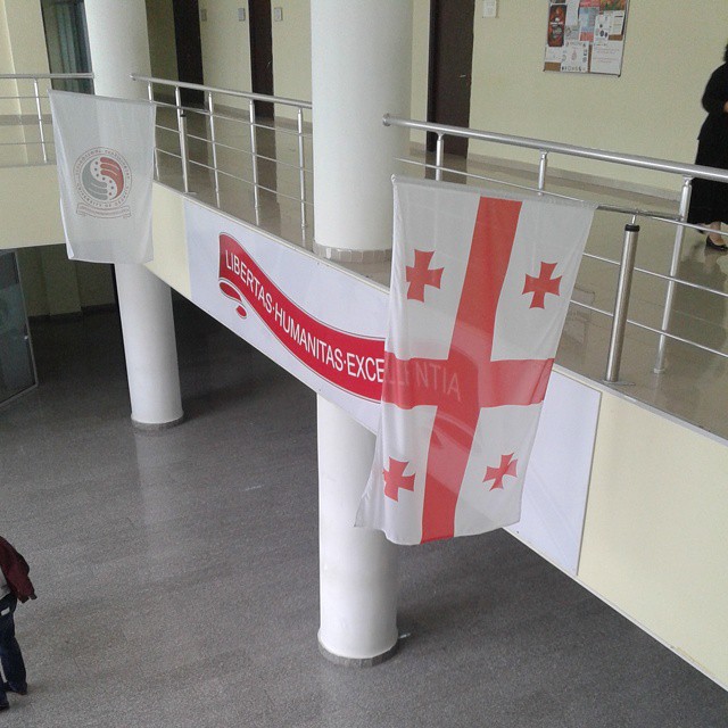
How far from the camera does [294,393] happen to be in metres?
8.40

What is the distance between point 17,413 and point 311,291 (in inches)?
215

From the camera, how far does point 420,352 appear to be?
7.34 feet

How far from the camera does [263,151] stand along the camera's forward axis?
7.24 metres

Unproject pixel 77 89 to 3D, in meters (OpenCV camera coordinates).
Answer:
(-3.39, -3.25, 9.72)

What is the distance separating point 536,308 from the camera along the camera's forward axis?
7.18 feet

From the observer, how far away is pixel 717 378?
2.43 meters

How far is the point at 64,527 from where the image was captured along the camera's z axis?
5.94m

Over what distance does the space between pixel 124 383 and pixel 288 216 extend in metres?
4.82

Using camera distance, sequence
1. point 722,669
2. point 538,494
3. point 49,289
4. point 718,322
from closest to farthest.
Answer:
point 722,669
point 538,494
point 718,322
point 49,289

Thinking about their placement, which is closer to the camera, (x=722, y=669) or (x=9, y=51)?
(x=722, y=669)

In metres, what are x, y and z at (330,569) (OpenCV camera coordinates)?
(-0.18, 1.12, 4.47)

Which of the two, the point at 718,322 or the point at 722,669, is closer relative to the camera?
the point at 722,669

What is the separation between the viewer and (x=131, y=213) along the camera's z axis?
509cm

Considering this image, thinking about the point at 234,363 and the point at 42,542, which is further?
the point at 234,363

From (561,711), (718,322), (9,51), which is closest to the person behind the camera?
(718,322)

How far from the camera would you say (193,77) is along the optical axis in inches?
454

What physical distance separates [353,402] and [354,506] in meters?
0.99

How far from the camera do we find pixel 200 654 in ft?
15.2

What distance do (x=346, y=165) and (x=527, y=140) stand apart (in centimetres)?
101

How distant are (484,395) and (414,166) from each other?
3.87 m

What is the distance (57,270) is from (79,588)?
6.36 meters

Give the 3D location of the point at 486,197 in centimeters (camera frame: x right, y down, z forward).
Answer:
(31, -42, 208)
